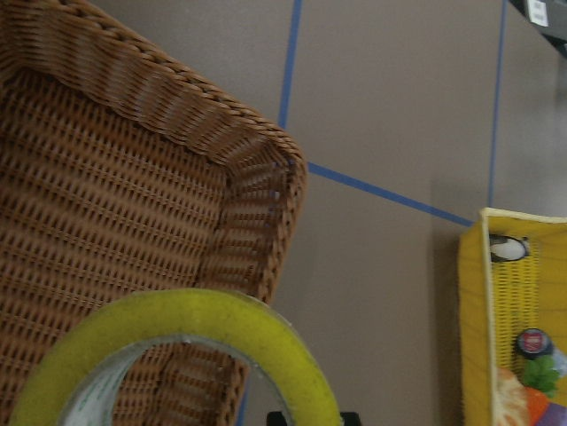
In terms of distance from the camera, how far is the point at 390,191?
0.501 metres

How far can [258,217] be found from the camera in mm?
335

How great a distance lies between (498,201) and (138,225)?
558mm

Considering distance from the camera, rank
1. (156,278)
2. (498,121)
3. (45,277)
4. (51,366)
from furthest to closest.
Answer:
(498,121)
(156,278)
(45,277)
(51,366)

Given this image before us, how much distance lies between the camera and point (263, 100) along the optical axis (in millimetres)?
396

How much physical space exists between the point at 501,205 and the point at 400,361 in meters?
0.320

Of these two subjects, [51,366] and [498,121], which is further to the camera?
[498,121]

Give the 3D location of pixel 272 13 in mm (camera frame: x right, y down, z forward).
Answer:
(-11, -198, 405)

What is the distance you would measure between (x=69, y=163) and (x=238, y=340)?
8.67 inches

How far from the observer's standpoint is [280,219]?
0.322m

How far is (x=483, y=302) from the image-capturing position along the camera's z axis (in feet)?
1.678

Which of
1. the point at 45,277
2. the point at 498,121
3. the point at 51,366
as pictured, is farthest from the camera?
the point at 498,121

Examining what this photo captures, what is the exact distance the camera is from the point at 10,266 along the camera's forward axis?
10.56 inches

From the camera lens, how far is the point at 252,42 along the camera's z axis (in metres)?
0.390

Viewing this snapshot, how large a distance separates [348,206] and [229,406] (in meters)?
0.248

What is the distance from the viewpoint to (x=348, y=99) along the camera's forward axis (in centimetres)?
46.3

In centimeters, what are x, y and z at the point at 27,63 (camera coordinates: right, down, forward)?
(-16.9, -9.9, 26.9)

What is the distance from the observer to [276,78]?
40.6 cm

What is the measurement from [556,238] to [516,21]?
0.373 metres

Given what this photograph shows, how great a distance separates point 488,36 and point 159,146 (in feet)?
1.880

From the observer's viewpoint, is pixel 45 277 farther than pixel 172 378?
No

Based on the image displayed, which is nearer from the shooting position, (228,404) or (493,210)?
(228,404)

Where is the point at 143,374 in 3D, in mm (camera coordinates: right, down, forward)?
(-107, 123, 316)
